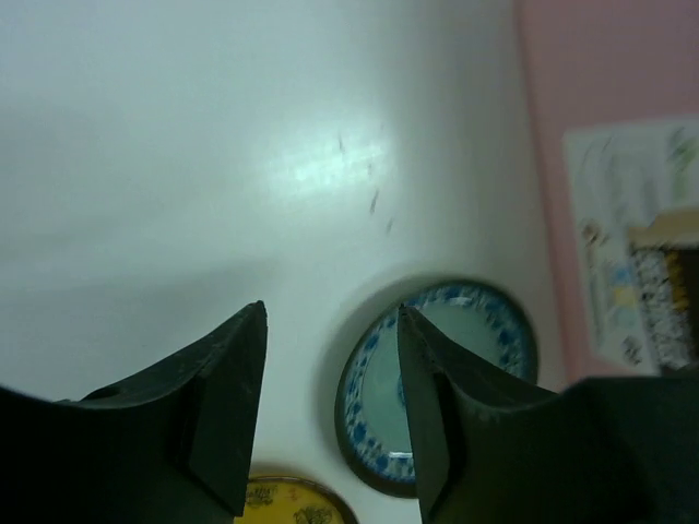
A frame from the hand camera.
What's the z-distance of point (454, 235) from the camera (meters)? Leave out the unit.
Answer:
0.271
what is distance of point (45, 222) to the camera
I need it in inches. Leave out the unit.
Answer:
7.5
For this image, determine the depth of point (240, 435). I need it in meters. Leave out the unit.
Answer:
0.114
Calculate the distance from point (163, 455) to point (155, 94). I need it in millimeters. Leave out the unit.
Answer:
181
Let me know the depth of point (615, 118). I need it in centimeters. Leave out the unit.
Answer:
21.5
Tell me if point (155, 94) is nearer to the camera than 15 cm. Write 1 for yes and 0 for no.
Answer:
0
